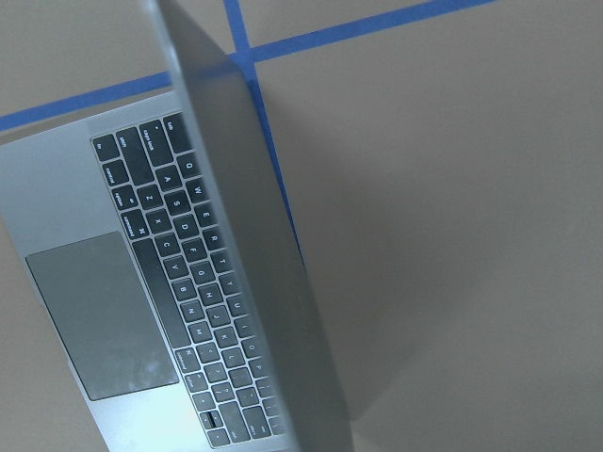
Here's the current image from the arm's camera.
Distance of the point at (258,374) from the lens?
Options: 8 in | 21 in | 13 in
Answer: 13 in
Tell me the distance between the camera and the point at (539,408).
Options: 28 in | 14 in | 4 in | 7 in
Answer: 14 in
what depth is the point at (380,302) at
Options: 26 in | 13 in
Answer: 13 in
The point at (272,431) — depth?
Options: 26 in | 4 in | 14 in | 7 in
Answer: 14 in
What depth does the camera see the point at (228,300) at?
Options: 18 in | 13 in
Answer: 13 in
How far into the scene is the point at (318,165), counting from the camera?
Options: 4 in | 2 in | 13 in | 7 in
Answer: 13 in
